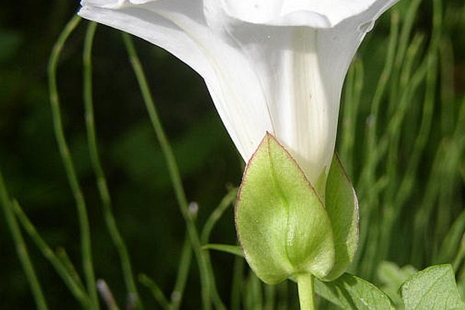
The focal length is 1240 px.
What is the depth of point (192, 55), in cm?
18.5
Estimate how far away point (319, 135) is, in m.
0.184
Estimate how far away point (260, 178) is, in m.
0.176
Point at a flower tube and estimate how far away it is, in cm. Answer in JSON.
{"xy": [272, 34], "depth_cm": 17.4}
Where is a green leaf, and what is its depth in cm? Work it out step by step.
Pixel: (281, 217)
Endpoints: (263, 139), (298, 272)
Size in pixels = sqrt((298 - 263)^2 + (272 - 139)^2) = 138 px
True size: about 2.0 cm
Depth = focal length * true size / size in pixels = 1240 * 2.0 / 138 = 18.0 cm
